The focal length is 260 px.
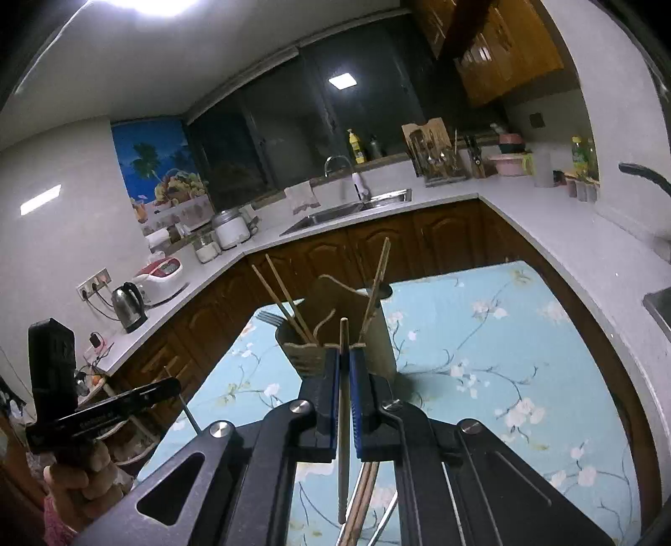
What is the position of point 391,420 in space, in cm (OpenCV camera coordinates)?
(1.6, 4.2, 7.4)

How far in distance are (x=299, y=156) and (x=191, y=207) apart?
1074mm

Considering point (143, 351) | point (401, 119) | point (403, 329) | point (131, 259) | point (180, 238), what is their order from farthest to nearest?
point (180, 238) → point (401, 119) → point (131, 259) → point (143, 351) → point (403, 329)

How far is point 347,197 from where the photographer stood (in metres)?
1.807

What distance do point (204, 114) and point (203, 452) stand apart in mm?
2803

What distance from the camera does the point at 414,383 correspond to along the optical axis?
369mm

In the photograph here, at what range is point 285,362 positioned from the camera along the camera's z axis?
20.60 inches

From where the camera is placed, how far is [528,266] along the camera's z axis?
1.648 feet

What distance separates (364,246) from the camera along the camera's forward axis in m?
1.379

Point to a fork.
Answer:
[271,319]

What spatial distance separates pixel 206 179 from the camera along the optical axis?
2.147m

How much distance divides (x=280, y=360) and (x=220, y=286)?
3.461 feet

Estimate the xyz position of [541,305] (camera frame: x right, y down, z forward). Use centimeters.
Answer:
(38.7, 3.3, 38.7)

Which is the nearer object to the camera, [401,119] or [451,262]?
[451,262]

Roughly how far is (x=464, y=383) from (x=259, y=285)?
156.7 centimetres

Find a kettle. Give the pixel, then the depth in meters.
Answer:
(128, 307), 0.954 meters

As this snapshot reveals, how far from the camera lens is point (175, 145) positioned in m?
1.776

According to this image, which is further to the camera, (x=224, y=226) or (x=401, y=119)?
(x=224, y=226)

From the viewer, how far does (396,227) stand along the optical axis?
50.42 inches

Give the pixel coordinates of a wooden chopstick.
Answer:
[344,420]
